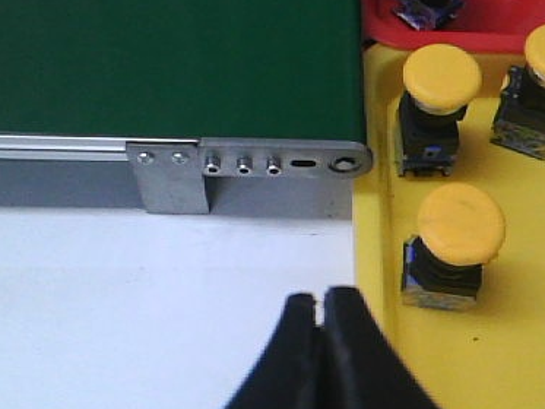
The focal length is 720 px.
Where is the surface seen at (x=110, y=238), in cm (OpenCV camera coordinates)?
(-8.4, 1.7, 38.4)

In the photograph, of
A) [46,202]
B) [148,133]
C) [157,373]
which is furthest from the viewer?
[46,202]

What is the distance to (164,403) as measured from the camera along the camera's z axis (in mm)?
346

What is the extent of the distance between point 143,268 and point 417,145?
0.505 feet

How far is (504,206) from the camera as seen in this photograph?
38.7 centimetres

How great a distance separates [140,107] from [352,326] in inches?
10.08

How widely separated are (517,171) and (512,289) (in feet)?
0.23

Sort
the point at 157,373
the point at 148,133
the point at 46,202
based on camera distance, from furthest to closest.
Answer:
1. the point at 46,202
2. the point at 157,373
3. the point at 148,133

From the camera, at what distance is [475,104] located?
41.8 centimetres

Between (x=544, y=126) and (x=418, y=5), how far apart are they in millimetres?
108

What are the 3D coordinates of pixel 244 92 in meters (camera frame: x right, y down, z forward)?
(-0.013, -0.053, 0.340)

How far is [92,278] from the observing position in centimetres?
37.4

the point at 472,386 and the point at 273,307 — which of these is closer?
the point at 472,386

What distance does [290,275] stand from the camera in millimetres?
375

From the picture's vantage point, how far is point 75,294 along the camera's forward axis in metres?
0.37

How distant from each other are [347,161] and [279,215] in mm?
68

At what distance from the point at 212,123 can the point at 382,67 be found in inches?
4.70

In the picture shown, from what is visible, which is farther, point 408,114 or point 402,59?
point 402,59

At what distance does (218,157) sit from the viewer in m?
0.33

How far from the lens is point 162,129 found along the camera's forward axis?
0.33 m

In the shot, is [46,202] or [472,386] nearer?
[472,386]

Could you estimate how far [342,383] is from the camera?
8.7 centimetres

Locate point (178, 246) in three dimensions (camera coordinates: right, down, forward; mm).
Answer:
(-48, 21, 382)
